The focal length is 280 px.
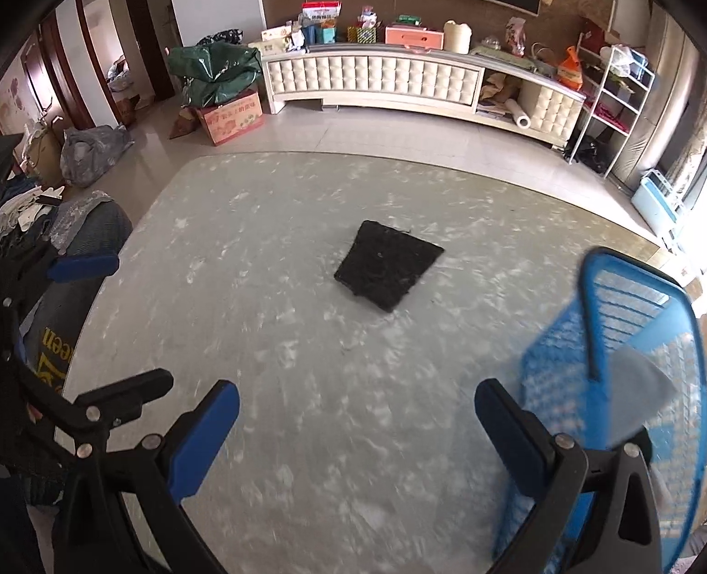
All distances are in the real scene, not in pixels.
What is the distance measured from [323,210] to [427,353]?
0.688 feet

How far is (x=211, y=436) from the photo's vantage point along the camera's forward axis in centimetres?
7.7

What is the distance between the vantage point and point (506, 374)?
0.227 metres

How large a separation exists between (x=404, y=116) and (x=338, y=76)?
1.345ft

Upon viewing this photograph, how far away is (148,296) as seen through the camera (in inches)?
11.31

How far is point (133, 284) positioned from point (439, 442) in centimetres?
41.0

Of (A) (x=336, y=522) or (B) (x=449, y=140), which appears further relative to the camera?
(B) (x=449, y=140)

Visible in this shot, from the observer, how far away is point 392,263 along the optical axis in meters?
0.283

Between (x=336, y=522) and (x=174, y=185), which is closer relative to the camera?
(x=336, y=522)

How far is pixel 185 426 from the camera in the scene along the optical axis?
0.070 m

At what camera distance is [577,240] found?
1.009ft

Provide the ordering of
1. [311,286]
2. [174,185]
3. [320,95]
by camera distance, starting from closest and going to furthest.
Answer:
[311,286] < [174,185] < [320,95]

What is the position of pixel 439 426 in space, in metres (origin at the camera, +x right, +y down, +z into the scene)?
(0.073, 0.117, 0.209)

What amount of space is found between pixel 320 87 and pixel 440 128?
66.7cm

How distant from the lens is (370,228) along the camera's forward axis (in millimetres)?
307

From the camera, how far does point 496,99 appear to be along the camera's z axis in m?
1.192

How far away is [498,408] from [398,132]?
4.471ft

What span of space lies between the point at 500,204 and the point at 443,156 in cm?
89.0

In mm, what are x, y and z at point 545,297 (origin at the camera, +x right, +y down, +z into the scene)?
(218, 10, 265)

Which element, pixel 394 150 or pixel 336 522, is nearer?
pixel 336 522

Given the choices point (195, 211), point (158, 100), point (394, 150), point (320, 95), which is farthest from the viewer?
point (158, 100)

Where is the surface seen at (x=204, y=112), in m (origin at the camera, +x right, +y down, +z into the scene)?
(-0.776, -0.917, 1.105)

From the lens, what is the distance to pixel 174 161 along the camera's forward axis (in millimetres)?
1284
